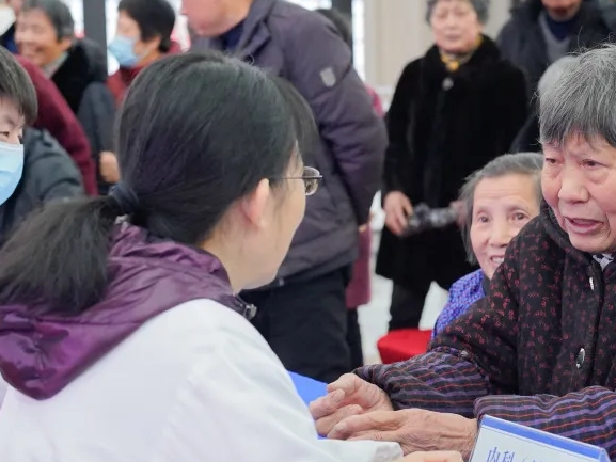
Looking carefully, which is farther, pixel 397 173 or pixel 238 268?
pixel 397 173

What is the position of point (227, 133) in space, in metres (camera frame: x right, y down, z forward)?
(-0.08, -0.10, 1.33)

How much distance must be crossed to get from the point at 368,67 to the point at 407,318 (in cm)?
436

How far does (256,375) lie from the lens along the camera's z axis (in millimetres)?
1203

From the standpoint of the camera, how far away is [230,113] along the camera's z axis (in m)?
1.33

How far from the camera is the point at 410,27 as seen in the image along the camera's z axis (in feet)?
28.8

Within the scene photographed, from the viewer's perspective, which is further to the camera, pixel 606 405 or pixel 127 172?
pixel 606 405

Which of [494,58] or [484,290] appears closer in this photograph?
[484,290]

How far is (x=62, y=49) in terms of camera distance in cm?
448

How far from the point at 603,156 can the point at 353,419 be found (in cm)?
52

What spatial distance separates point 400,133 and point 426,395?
2.94 meters

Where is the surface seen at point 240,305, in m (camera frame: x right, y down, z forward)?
(-0.07, 0.08, 1.31)

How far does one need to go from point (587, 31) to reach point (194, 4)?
212cm

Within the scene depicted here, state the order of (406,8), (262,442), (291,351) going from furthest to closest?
1. (406,8)
2. (291,351)
3. (262,442)

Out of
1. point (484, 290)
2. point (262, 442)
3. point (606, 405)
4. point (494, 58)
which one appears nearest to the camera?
point (262, 442)

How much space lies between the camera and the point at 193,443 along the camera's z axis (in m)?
1.17

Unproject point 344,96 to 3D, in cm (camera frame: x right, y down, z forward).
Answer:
(10, -37, 349)

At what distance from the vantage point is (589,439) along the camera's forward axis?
1718 mm

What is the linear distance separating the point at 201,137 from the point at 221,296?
0.17m

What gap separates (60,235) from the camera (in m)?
1.27

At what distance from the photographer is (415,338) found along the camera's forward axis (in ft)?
12.6

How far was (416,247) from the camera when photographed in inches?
188

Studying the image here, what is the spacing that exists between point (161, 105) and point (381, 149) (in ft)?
7.49
